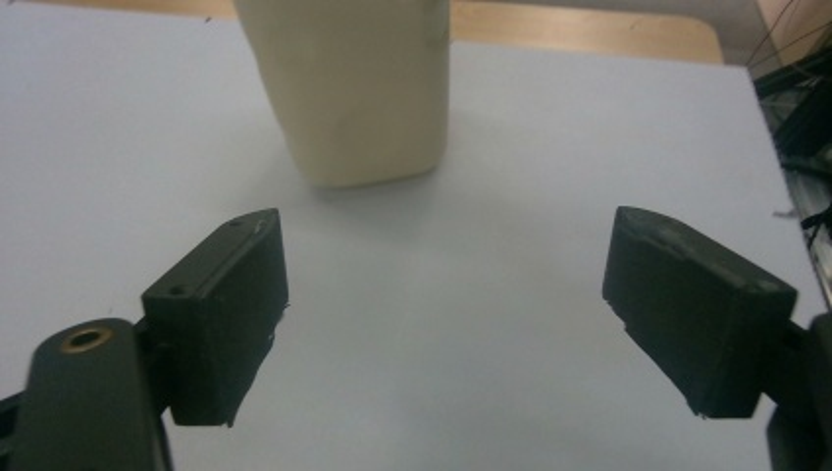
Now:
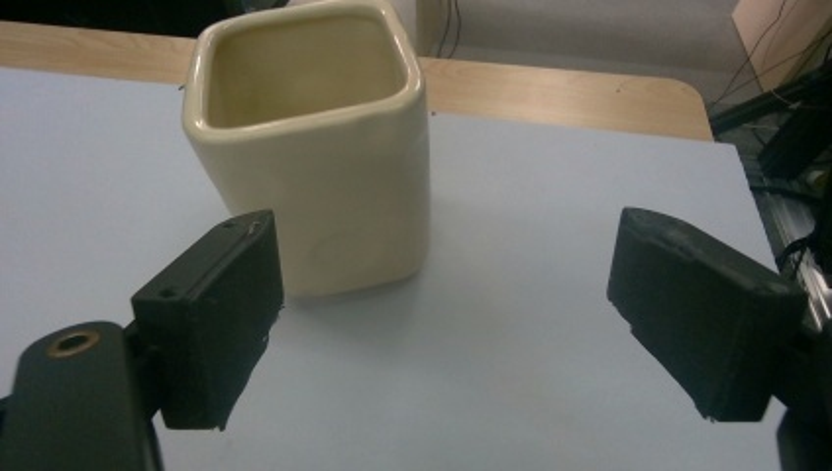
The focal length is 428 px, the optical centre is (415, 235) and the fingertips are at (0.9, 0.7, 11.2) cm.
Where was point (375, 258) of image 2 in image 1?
[396, 142]
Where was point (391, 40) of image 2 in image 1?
out of view
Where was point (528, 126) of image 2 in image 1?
[543, 52]
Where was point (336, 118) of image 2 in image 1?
out of view
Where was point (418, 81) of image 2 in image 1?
out of view
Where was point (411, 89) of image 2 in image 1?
out of view
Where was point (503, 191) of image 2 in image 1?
[517, 106]
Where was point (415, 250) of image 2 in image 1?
[434, 145]
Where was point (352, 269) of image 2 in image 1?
[372, 154]
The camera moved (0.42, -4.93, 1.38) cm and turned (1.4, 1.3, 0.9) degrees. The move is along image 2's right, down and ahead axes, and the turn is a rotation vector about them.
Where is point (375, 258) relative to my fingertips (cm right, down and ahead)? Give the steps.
Same point in image 1: (396, 142)
Lens distortion: small
With the camera's turn undone = (396, 142) rotated by (-1.4, -1.3, -0.9) degrees = (385, 153)
Disparity in y = 153 - 258 = -105 px
Pixels from centre = 153 - 235 = -82 px
Depth = (focal length * move down - pixels from centre * move ahead) / disparity = (428 * (-4.93) - (-82) * 1.38) / (-105) = (-2110.04 - (-113.16)) / (-105) = -1996.88 / (-105) = 19.0 cm
Right of the camera = (x - centre x) * depth / focal length = (375 - 415) * 19.0 / 428 = -1.8 cm
Down from the camera = (y - centre y) * depth / focal length = (258 - 235) * 19.0 / 428 = 1.0 cm
From the fingertips = (right, down, depth) - fingertips = (-1.8, 1.0, 19.0) - (0.9, 0.7, 11.2) = (-2.7, 0.3, 7.8) cm
Between the fingers? no
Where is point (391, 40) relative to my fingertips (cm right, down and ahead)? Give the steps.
Same point in image 1: out of view, so can't triangulate
Depth by eye: about 16.5 cm
Right of the camera = (x - centre x) * depth / focal length = (391 - 415) * 16.5 / 428 = -0.9 cm
Down from the camera = (y - centre y) * depth / focal length = (40 - 235) * 16.5 / 428 = -7.5 cm
From the fingertips = (right, down, depth) - fingertips = (-0.9, -7.5, 16.5) - (0.9, 0.7, 11.2) = (-1.8, -8.2, 5.3) cm
Between the fingers? no
